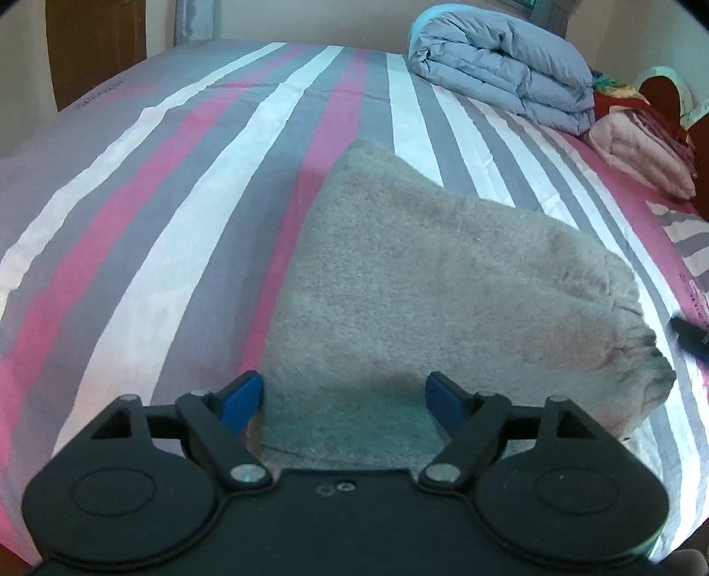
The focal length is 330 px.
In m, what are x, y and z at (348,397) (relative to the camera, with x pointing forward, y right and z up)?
(0.145, 0.002, -0.041)

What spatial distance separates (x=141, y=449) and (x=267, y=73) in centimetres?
70.9

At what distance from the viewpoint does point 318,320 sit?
156mm

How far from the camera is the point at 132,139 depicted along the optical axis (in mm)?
332

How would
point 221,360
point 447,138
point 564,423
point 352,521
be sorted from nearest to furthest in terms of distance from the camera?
1. point 352,521
2. point 564,423
3. point 221,360
4. point 447,138

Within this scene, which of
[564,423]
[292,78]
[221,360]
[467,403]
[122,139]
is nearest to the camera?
[564,423]

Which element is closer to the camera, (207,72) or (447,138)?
(447,138)

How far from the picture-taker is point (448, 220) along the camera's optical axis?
0.677ft

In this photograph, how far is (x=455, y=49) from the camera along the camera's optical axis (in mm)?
590

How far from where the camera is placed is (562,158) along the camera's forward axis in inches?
19.95

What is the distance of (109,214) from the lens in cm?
24.3

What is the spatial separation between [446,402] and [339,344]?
5.7 centimetres

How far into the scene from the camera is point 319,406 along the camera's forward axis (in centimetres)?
14.3

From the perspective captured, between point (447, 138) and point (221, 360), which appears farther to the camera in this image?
point (447, 138)

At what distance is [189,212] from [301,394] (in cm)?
19.9

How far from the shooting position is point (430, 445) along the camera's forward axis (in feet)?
0.476

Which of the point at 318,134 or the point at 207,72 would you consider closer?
the point at 318,134

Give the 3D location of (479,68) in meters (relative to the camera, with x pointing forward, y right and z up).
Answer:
(0.611, 0.334, 0.584)

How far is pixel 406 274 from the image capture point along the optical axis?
0.179 m

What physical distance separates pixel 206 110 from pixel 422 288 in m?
0.431

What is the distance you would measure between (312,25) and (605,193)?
139.5 centimetres

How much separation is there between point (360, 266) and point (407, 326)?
4.0 cm

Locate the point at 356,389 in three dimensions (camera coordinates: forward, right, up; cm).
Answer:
(14.6, 0.6, -3.8)
